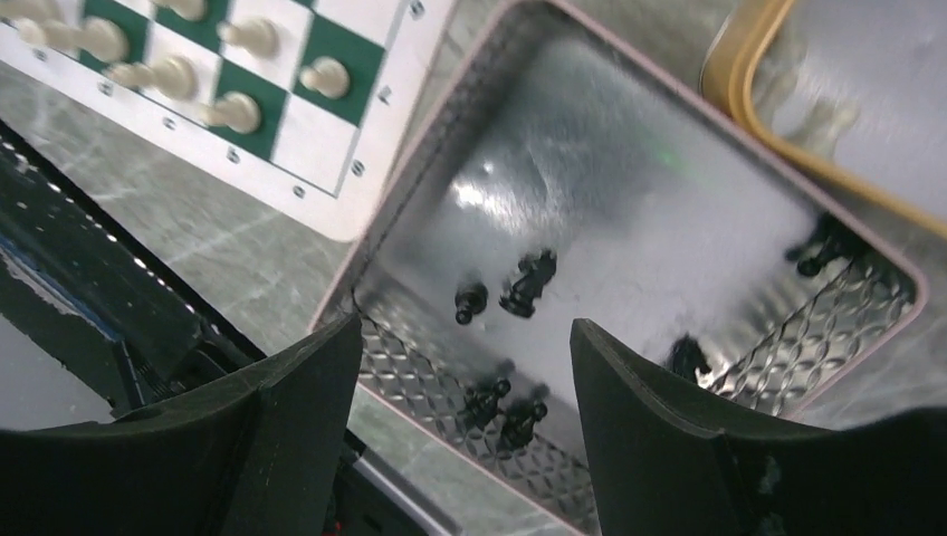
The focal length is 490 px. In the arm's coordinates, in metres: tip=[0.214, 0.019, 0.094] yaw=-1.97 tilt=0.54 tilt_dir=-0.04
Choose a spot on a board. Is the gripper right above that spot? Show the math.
Board: at (311, 162)
Going straight down, the gripper lands at: (508, 240)
Offset right in the picture ≈ -0.097 m
Offset up in the picture ≈ 0.034 m
Picture right, in the arm's axes = (cos(yaw), sin(yaw)) = (cos(-1.97), sin(-1.97)) = (-0.389, -0.921)
Picture up, in the arm's axes = (-sin(yaw), cos(yaw)) = (0.921, -0.389)
Move = offset right × picture right + offset up × picture up = -0.097 × (-0.389, -0.921) + 0.034 × (0.921, -0.389) = (0.069, 0.076) m
New position = tip + move = (0.214, 0.019) + (0.069, 0.076) = (0.283, 0.095) m
Distance to move = √(0.069² + 0.076²) = 0.103 m
Lined up (within 0.02 m)? 0.103 ≥ 0.02, so no
